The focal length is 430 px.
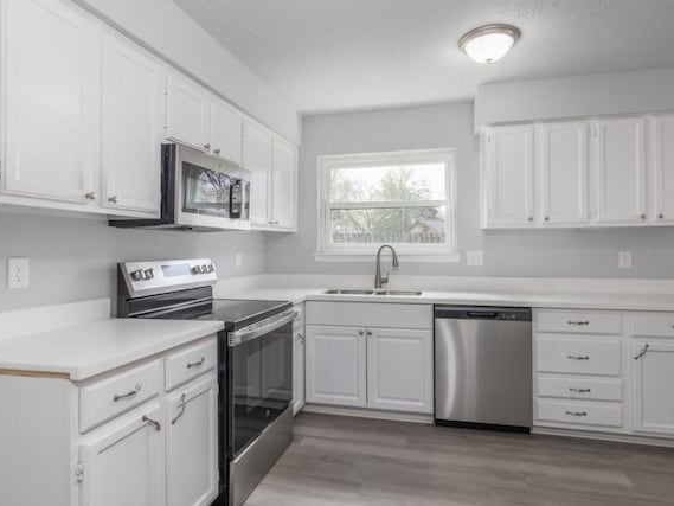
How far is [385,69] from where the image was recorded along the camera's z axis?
285 centimetres

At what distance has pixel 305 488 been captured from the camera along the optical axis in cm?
216

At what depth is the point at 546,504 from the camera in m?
2.00

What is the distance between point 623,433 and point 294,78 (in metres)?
3.14

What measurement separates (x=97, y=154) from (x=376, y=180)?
2452 millimetres

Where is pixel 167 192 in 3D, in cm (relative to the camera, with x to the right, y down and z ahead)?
(-81, -29, 208)

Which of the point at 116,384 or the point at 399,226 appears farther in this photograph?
the point at 399,226

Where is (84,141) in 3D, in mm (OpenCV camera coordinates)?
(-961, -425, 1656)

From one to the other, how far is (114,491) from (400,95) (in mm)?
3025

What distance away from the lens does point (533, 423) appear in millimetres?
2754

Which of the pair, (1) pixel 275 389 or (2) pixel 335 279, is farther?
(2) pixel 335 279

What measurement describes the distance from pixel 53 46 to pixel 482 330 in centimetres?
263

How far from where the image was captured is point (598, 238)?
3.17 m

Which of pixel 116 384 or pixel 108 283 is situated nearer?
pixel 116 384

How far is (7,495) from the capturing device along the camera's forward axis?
51.7 inches

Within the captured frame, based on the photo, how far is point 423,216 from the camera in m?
3.65

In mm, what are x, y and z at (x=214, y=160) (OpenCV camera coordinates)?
(-654, -497, 2323)

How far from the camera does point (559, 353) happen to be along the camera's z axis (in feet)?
8.87

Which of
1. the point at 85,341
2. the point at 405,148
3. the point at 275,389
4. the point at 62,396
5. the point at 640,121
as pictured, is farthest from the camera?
the point at 405,148

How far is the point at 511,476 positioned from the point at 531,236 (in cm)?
177

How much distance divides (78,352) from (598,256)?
10.8 feet

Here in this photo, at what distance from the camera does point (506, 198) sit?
3.08 metres

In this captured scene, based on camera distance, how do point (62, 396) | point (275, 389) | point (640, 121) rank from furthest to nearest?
point (640, 121) → point (275, 389) → point (62, 396)
